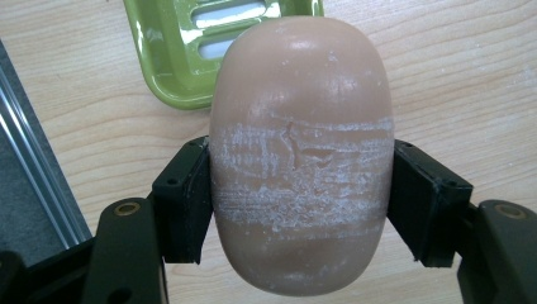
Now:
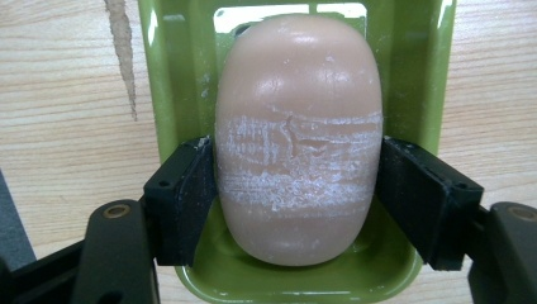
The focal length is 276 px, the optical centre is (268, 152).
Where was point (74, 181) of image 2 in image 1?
[66, 60]
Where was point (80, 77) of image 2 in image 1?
out of view
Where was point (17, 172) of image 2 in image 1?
[21, 58]
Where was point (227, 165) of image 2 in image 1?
moved
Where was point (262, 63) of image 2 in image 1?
moved
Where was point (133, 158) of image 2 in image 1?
[109, 34]
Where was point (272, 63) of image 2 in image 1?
moved
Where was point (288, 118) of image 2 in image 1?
moved
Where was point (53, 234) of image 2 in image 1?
[56, 109]
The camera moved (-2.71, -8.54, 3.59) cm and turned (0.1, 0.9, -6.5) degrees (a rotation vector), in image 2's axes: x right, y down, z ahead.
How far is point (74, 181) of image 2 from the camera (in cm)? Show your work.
In image 1: (66, 60)
Lens distortion: small
Without the rotation = (66, 60) rotated by (-0.1, -0.9, 6.5) degrees = (71, 37)
Parallax in y = 37 − 181 = -144 px
Pixels from centre = 37 − 152 = -115 px
Depth = (focal length × move down − pixels from centre × move ahead) ÷ parallax = (276 × (-8.54) − (-115) × 3.59) ÷ (-144) = (-2357.04 − (-412.85)) ÷ (-144) = -1944.19 ÷ (-144) = 13.5 cm
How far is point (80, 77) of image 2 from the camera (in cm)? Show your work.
In image 1: out of view, so can't triangulate
Depth ≈ 12.1 cm
